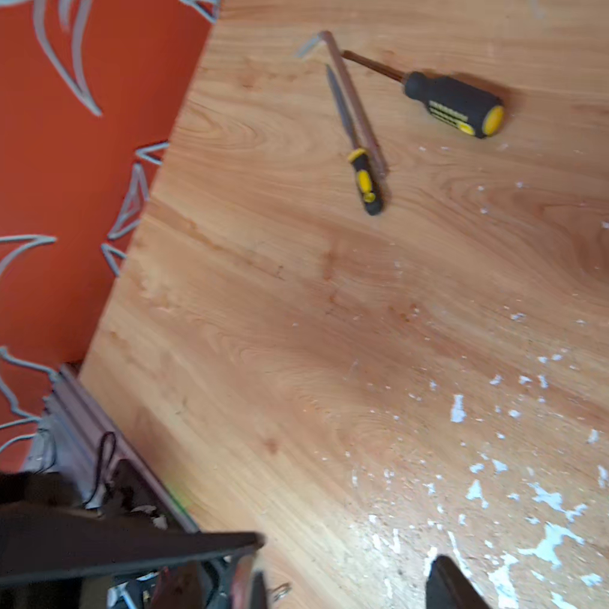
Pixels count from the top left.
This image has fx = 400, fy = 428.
What left-right and up-down translation of the end effector aligns it with the yellow-and-black screwdriver handle at column 360, row 163, leaving depth alone?
a) right: 4.2 centimetres / down: 6.4 centimetres
b) right: 4.2 centimetres / up: 6.4 centimetres
c) left: 4.2 centimetres / up: 6.4 centimetres
d) left: 4.2 centimetres / down: 6.4 centimetres
Answer: b
How far away from the viewer does the yellow-and-black screwdriver handle at column 360, row 163 sit?
a) 22.0 centimetres
b) 35.9 centimetres
Answer: b
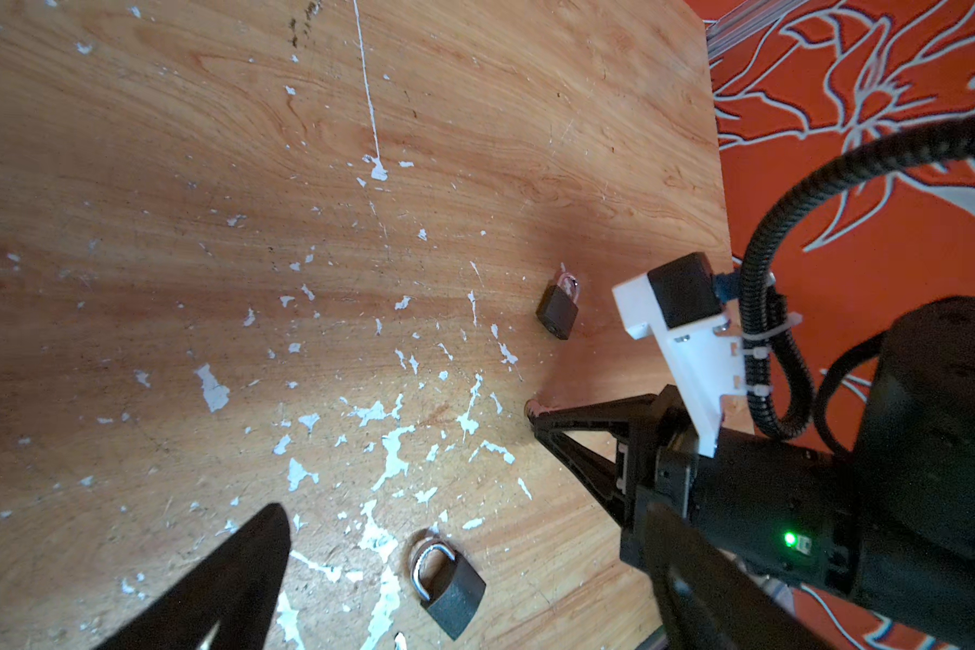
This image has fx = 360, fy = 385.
What left-right and up-down translation of the end effector aligns it with the dark grey padlock at column 456, row 585, leaving depth alone?
a) left: 0.2 centimetres / up: 13.5 centimetres
b) left: 0.2 centimetres / down: 13.5 centimetres
Answer: b
How far away from the viewer does the dark grey padlock at column 456, row 585 sit?
a) 20.7 centimetres
b) 11.2 centimetres
Answer: a
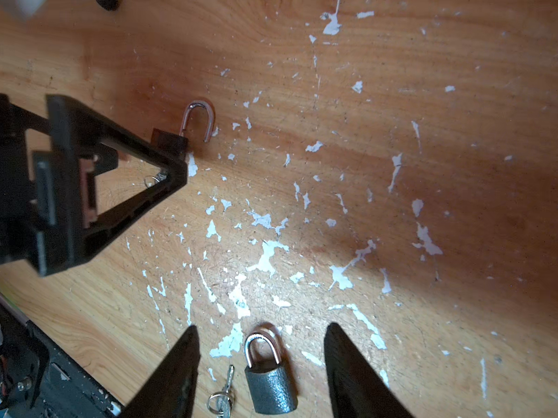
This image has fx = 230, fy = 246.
What left-right and up-down translation of the end effector aligns it with the small dark padlock at column 268, row 373, leaving depth alone?
a) right: 0.4 centimetres / up: 8.5 centimetres
b) right: 0.4 centimetres / down: 8.5 centimetres
Answer: b
How far away from the viewer does the small dark padlock at column 268, row 373 sit?
a) 33.1 centimetres
b) 16.2 centimetres
c) 137.8 centimetres
d) 67.6 centimetres
Answer: b
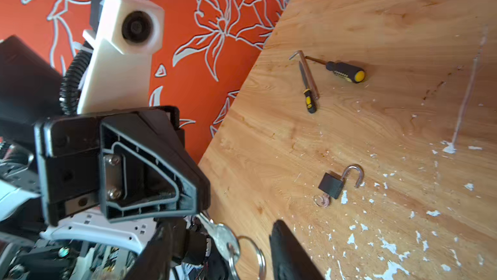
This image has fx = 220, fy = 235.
How far away from the viewer does the small screwdriver at column 344, row 70 sit?
a) 74.9 centimetres
b) 41.4 centimetres
c) 22.8 centimetres
Answer: b
